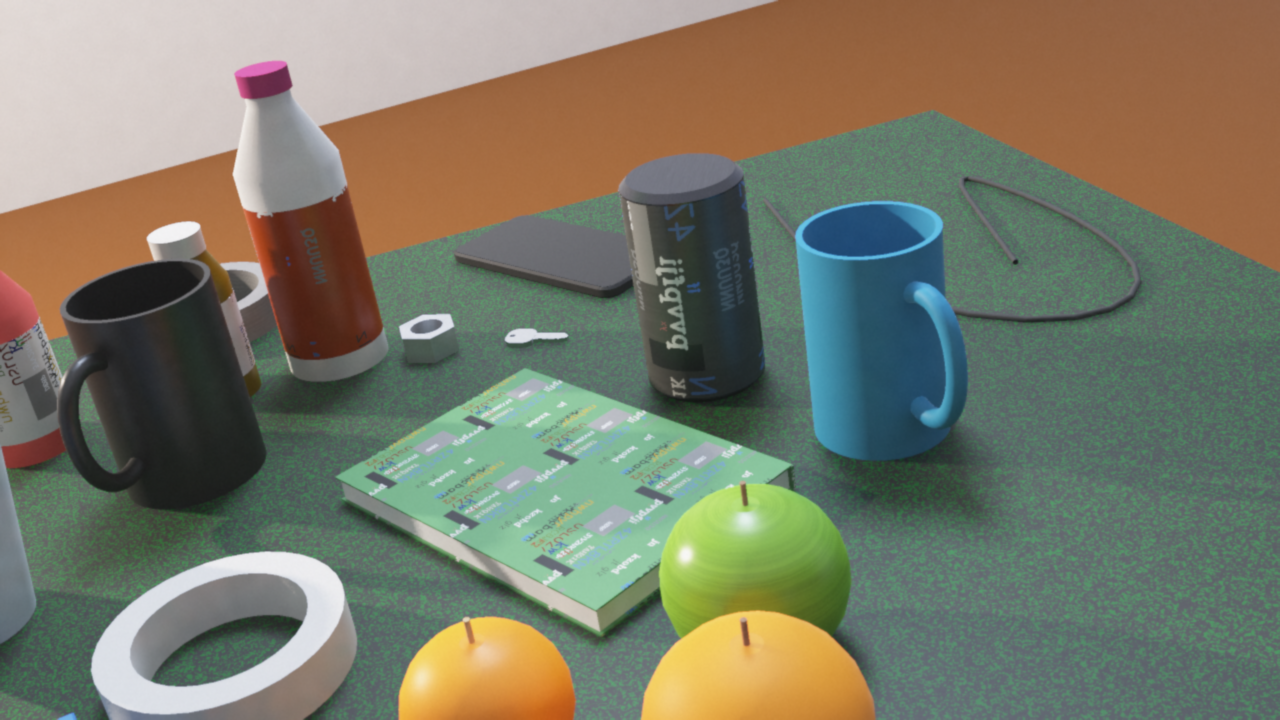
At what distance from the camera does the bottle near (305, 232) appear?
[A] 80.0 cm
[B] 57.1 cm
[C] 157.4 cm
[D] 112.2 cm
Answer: [A] 80.0 cm
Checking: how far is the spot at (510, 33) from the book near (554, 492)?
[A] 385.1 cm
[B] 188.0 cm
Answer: [A] 385.1 cm
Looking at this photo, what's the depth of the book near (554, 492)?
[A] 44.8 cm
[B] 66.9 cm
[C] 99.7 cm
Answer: [B] 66.9 cm
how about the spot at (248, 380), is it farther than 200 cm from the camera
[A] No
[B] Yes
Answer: [A] No
